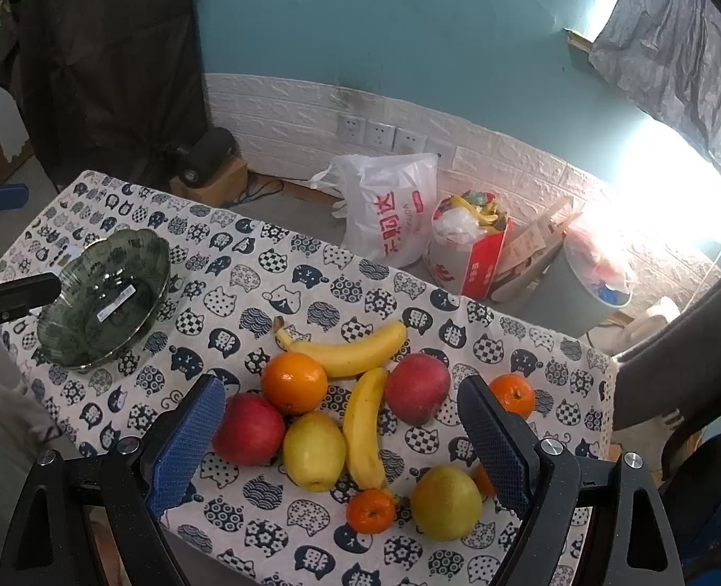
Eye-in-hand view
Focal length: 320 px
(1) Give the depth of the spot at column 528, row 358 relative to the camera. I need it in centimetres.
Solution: 37.3
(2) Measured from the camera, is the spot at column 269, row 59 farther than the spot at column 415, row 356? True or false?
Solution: true
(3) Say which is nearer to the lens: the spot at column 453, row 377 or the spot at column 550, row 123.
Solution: spot at column 453, row 377
